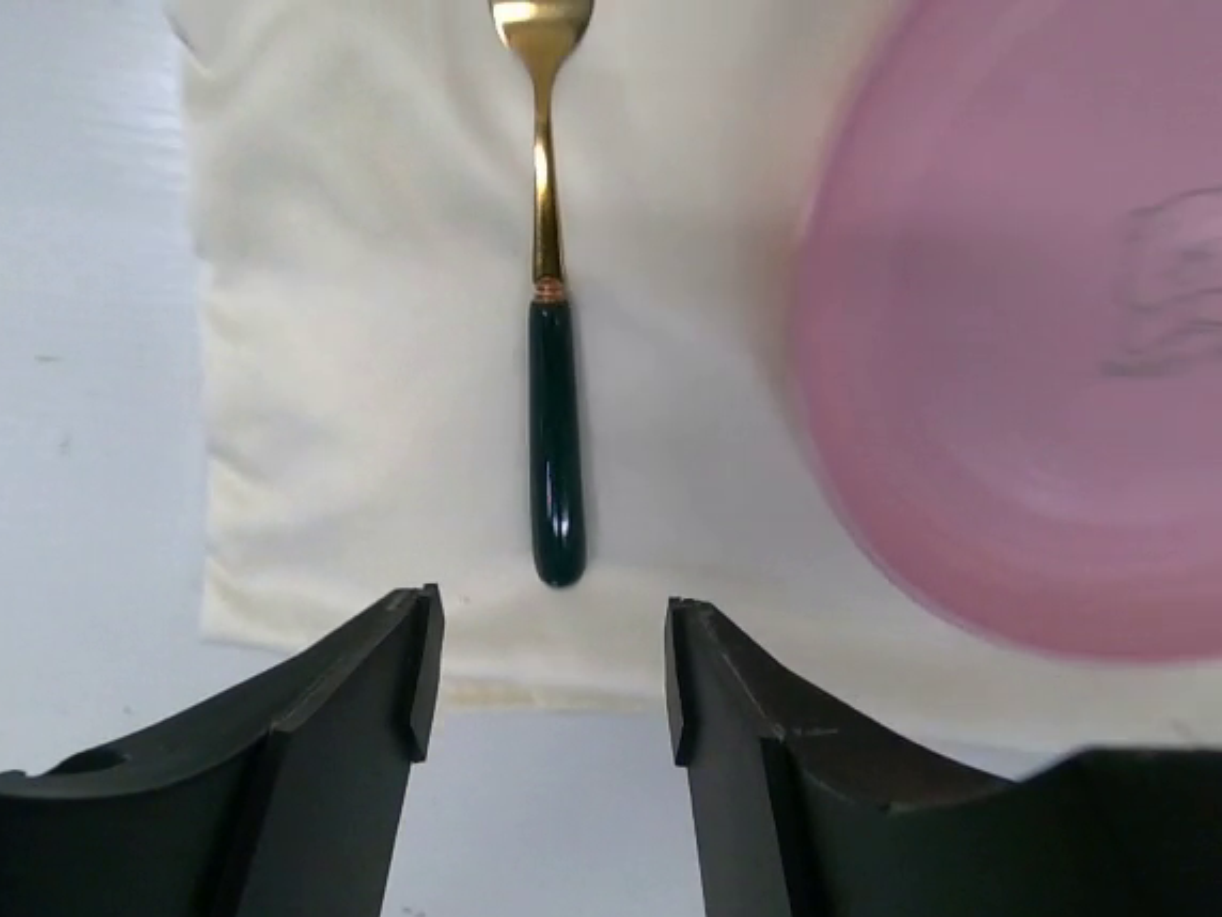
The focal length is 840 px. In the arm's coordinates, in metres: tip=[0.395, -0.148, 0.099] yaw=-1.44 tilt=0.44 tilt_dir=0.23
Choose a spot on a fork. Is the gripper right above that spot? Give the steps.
Fork: at (558, 430)
Where the gripper would land: (573, 456)
Error right in the picture ≈ -0.004 m
Error up in the picture ≈ 0.007 m
Picture right, in the arm's axes = (cos(yaw), sin(yaw)) = (cos(-1.44), sin(-1.44)) = (0.130, -0.991)
Picture up, in the arm's axes = (-sin(yaw), cos(yaw)) = (0.991, 0.130)
Move = error right × picture right + error up × picture up = -0.004 × (0.130, -0.991) + 0.007 × (0.991, 0.130) = (0.006, 0.005) m
Target = tip + move = (0.395, -0.148) + (0.006, 0.005) = (0.401, -0.143) m
Length of the move = √(0.006² + 0.005²) = 0.008 m
Lined up (within 0.02 m)? 0.008 < 0.02, so yes
